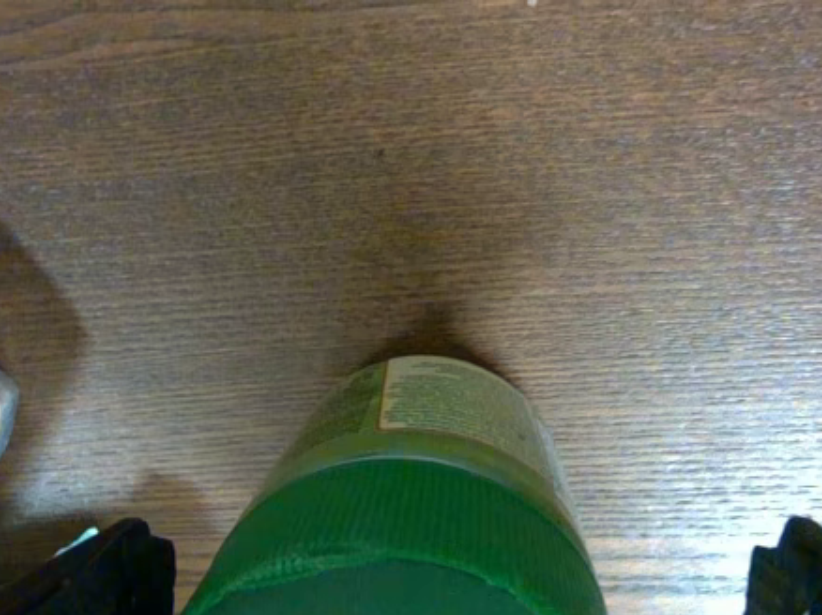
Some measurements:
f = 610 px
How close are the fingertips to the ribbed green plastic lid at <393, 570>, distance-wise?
1 inch

